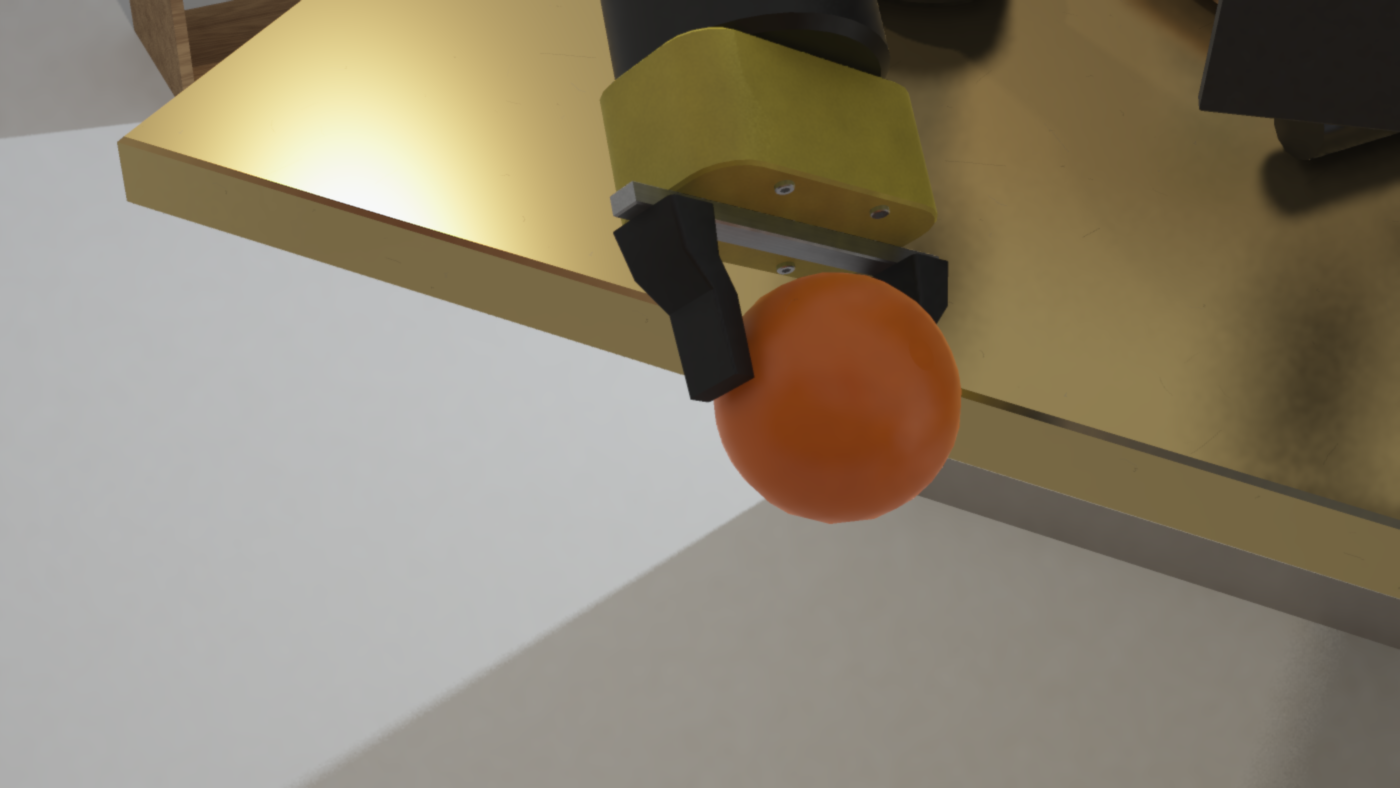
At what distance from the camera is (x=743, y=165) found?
47.9 cm

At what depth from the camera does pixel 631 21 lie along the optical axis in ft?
1.686

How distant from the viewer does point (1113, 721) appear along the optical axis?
5.579 ft

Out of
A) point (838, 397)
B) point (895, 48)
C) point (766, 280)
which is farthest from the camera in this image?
point (895, 48)

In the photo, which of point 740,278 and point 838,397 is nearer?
point 838,397

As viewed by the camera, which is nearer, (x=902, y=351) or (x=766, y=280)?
(x=902, y=351)

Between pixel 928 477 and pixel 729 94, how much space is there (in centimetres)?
10.2

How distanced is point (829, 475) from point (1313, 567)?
230 mm

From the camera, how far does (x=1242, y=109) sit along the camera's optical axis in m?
0.635

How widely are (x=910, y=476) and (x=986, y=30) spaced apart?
1.319 feet

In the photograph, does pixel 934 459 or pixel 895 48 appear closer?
pixel 934 459

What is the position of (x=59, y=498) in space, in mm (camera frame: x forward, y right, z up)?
(1869, -583, -95)

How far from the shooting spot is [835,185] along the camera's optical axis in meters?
0.498

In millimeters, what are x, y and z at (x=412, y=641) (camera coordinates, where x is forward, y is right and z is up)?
(1744, -244, -210)

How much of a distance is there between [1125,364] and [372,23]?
0.342m

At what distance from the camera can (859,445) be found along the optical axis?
0.468m

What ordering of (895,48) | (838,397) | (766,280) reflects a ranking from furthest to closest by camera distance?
(895,48) → (766,280) → (838,397)

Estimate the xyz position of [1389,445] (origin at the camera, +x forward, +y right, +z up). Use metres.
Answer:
(0.639, 0.215, -0.016)

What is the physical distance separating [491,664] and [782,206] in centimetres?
126.8

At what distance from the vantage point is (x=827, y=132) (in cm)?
50.3

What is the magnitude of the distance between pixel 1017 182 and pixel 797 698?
1.016 m

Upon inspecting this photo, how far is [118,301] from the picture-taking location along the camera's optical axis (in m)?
2.103

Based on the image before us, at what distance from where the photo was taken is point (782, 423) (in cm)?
46.9
